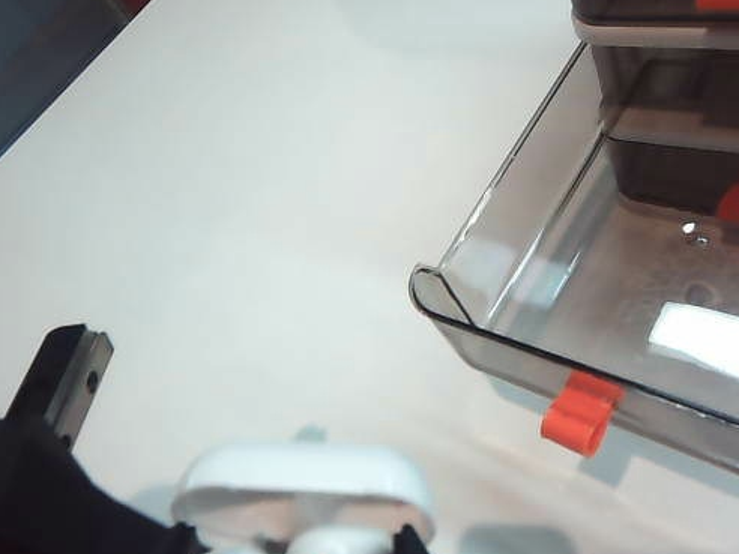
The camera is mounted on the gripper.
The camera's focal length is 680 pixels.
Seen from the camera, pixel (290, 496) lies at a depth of 11.0 centimeters.
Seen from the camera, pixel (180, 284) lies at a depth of 45.3 centimeters.
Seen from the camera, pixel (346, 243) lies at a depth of 40.5 centimeters.
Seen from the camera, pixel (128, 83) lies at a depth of 69.3 centimeters.
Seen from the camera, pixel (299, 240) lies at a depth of 42.6 centimeters.
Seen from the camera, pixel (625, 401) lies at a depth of 19.2 centimeters.
